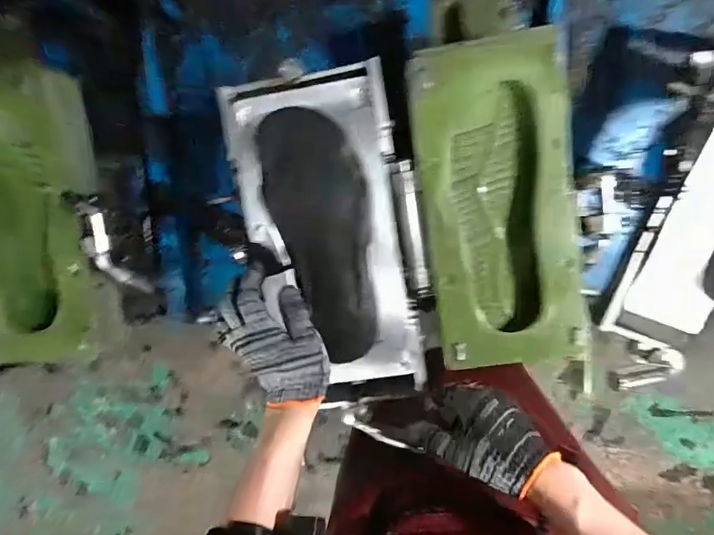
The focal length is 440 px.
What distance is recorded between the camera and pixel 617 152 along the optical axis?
631 millimetres

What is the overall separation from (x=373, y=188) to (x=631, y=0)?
48.9cm

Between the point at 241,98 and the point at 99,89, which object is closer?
the point at 241,98

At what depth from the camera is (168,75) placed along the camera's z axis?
699 mm

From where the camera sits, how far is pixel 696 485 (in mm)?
1364

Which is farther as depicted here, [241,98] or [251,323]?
[241,98]

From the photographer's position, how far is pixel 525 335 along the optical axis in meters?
0.526

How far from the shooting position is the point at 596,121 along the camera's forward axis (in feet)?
2.113

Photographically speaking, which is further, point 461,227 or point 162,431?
point 162,431

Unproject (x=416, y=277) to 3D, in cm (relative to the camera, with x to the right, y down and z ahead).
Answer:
(7.1, 1.2, 51.9)

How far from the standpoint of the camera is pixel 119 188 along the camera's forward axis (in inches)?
26.57

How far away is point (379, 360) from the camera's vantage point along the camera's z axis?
53.9cm

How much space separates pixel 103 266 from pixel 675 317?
69.7 cm

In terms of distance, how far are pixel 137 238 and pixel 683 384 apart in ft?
5.155

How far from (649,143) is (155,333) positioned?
4.685 feet

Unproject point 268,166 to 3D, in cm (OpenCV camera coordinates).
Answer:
(-10.6, -12.2, 53.3)

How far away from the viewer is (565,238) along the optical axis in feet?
1.651

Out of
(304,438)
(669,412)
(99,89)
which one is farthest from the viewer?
(669,412)

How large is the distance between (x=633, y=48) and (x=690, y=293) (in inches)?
14.97

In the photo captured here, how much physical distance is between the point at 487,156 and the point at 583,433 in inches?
44.93

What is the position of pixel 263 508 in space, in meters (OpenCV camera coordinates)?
(-0.088, 0.228, 0.414)

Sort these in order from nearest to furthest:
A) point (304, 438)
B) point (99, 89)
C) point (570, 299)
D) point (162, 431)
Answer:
point (304, 438) → point (570, 299) → point (99, 89) → point (162, 431)

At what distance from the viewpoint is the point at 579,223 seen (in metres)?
0.496
